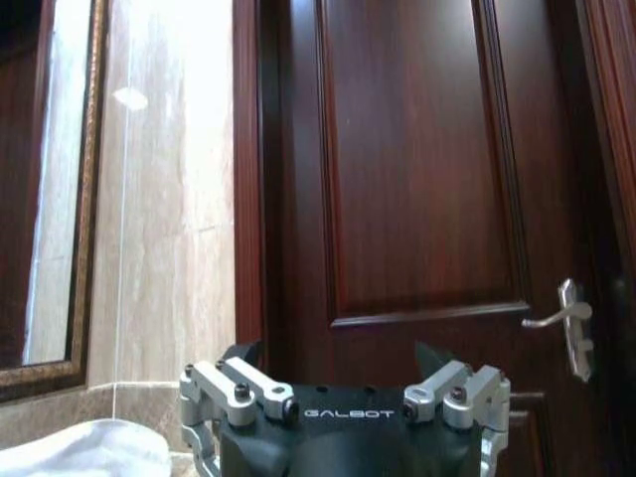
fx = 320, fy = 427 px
I'd like the distance from the camera to the spot at pixel [403, 46]. Maybe 82.4 cm.
How far are the spot at pixel [147, 233] and the spot at pixel [248, 302] from each other? 36.2 cm or so.
distance from camera to the spot at pixel [393, 273]? Approximately 75.8 cm.
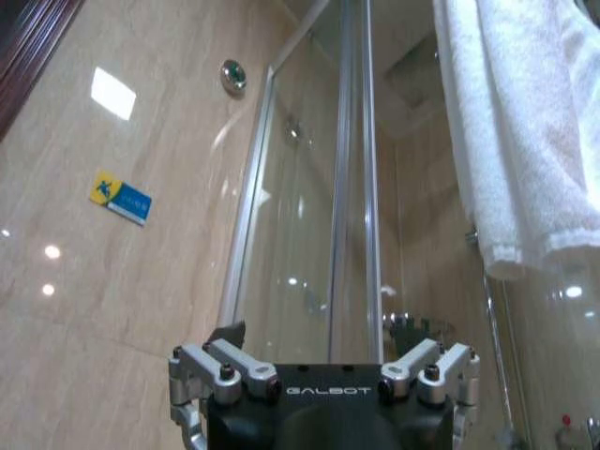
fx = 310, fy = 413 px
I'd like the distance from the camera to the spot at pixel [72, 123]. Maybe 70.3 cm.
How far are the spot at pixel [72, 123] and the spot at pixel [401, 129] from each other? 137.7 cm or so.
distance from camera to the spot at pixel [531, 337]? Approximately 100.0 cm.
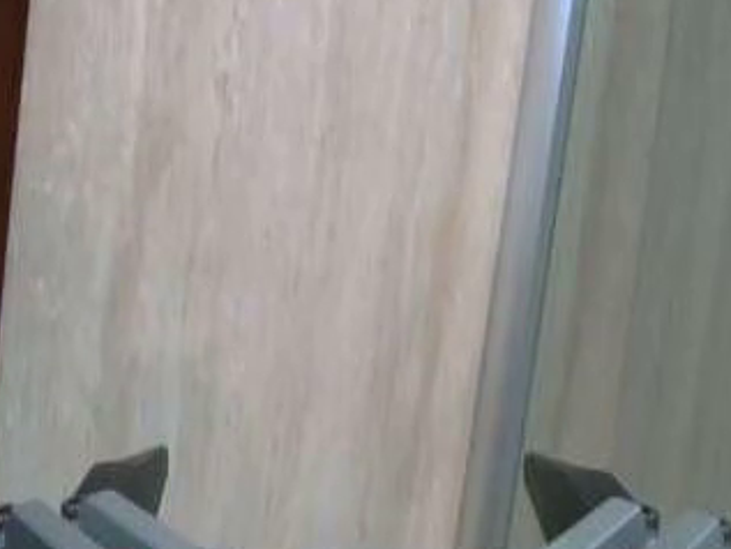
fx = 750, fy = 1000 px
I'd like the distance from the camera to the spot at pixel [490, 441]. Maybe 76.9 cm.
How far are the spot at pixel [490, 441] and the spot at pixel [476, 111] from each other? 24.7 cm or so.
distance from camera to the spot at pixel [711, 264]? Approximately 66.2 cm.
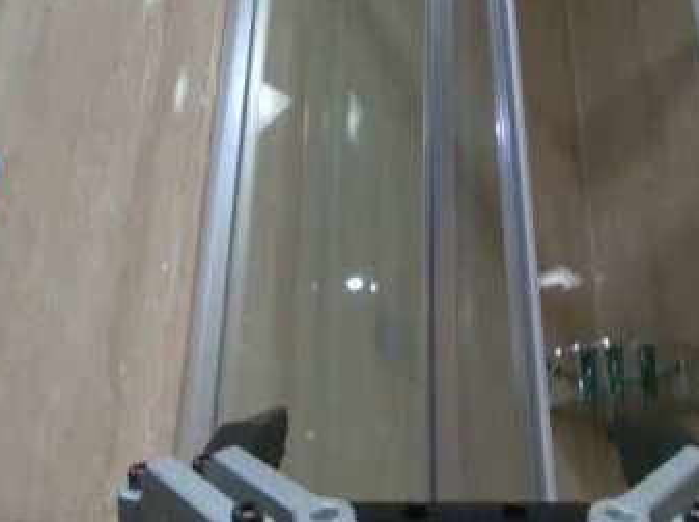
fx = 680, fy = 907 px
I'd like the distance from the camera to the spot at pixel [370, 276]. Maybe 63.0 cm.
How far are the spot at pixel [92, 160] and the spot at pixel [548, 220] from each other? 89.5 cm or so.
distance from camera to the spot at pixel [92, 160]? Approximately 82.1 cm.
